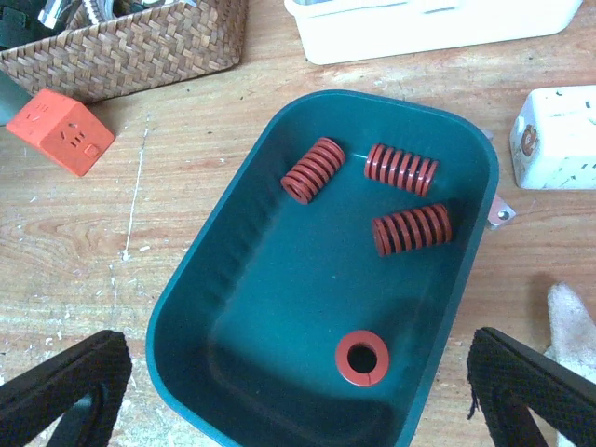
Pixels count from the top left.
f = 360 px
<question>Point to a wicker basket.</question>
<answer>(130, 47)</answer>
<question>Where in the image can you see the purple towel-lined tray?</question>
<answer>No purple towel-lined tray visible</answer>
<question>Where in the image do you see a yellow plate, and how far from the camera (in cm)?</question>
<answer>No yellow plate in this image</answer>
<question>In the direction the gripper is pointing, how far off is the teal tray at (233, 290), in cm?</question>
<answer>15.7cm</answer>
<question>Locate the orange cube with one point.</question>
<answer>(67, 130)</answer>
